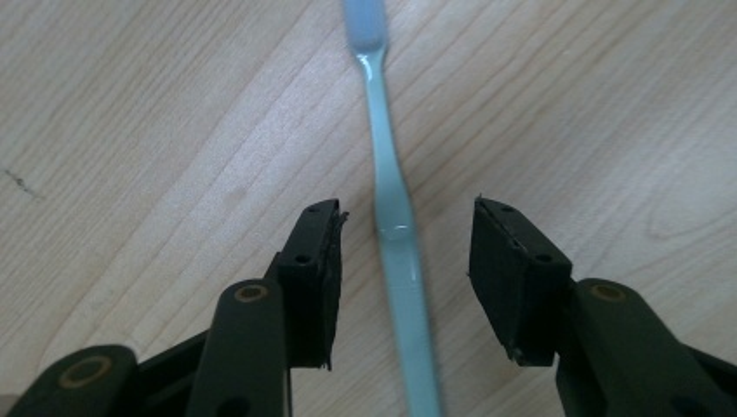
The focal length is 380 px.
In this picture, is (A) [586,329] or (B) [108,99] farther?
(B) [108,99]

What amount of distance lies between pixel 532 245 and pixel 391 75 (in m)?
0.073

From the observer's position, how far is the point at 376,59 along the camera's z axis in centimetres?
11.7

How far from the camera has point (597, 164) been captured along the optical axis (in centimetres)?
12.4

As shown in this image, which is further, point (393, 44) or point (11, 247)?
point (11, 247)

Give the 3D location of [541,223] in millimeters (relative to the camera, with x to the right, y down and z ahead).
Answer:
(59, 5, 129)

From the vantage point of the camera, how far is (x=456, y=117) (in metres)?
0.122

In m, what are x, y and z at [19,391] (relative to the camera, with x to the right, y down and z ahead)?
(-0.147, 0.077, 0.158)

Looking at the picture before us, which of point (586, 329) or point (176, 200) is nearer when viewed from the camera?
point (586, 329)

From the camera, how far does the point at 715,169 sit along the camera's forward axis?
0.399ft

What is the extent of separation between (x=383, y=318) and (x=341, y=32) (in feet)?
0.328

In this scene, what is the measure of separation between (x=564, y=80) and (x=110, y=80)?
0.487ft

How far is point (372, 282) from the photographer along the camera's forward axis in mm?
137

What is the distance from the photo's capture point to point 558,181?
0.126 m

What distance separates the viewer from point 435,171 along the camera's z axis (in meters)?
0.127

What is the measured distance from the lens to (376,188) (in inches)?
5.00

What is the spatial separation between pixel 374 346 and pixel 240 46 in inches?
4.56
